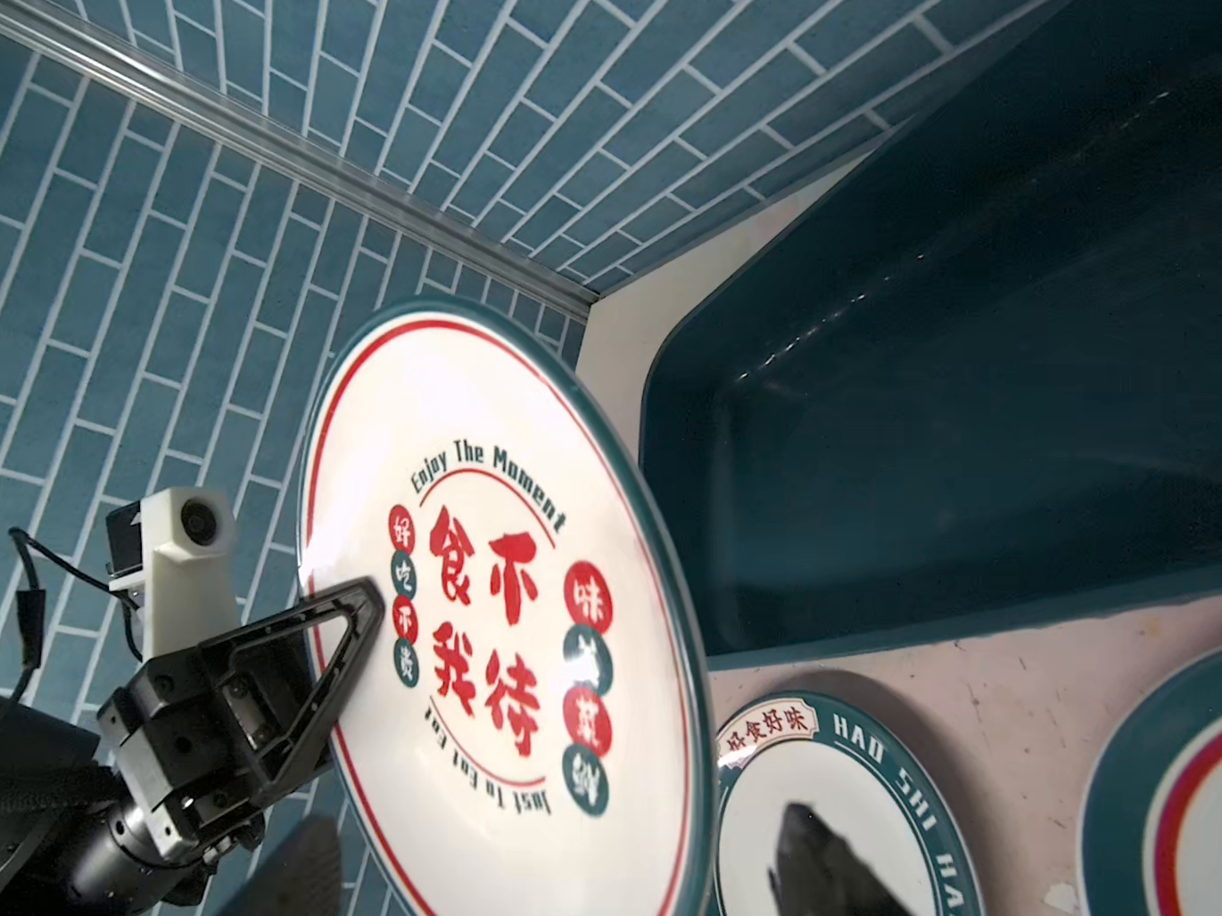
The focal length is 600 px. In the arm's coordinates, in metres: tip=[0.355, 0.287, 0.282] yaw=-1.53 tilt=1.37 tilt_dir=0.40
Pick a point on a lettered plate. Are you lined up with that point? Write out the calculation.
Lettered plate: at (524, 732)
Where the gripper would land if lowered straight down: (710, 864)
Error right in the picture ≈ -0.057 m
Error up in the picture ≈ 0.039 m
Picture right, in the arm's axes = (cos(yaw), sin(yaw)) = (cos(-1.53), sin(-1.53)) = (0.041, -0.999)
Picture up, in the arm's axes = (-sin(yaw), cos(yaw)) = (0.999, 0.041)
Move = error right × picture right + error up × picture up = -0.057 × (0.041, -0.999) + 0.039 × (0.999, 0.041) = (0.037, 0.059) m
Goal = tip + move = (0.355, 0.287) + (0.037, 0.059) = (0.392, 0.346) m
Distance to move = √(0.037² + 0.059²) = 0.070 m
Lined up (within 0.02 m)? 0.070 ≥ 0.02, so no
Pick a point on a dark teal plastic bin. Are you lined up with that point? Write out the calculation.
Dark teal plastic bin: at (1029, 398)
Where the gripper would land if lowered straight down: (710, 864)
Error right in the picture ≈ 0.044 m
Error up in the picture ≈ 0.203 m
Picture right, in the arm's axes = (cos(yaw), sin(yaw)) = (cos(-1.53), sin(-1.53)) = (0.041, -0.999)
Picture up, in the arm's axes = (-sin(yaw), cos(yaw)) = (0.999, 0.041)
Move = error right × picture right + error up × picture up = 0.044 × (0.041, -0.999) + 0.203 × (0.999, 0.041) = (0.205, -0.036) m
Goal = tip + move = (0.355, 0.287) + (0.205, -0.036) = (0.560, 0.251) m
Distance to move = √(0.205² + (-0.036)²) = 0.208 m
Lined up (within 0.02 m)? 0.208 ≥ 0.02, so no
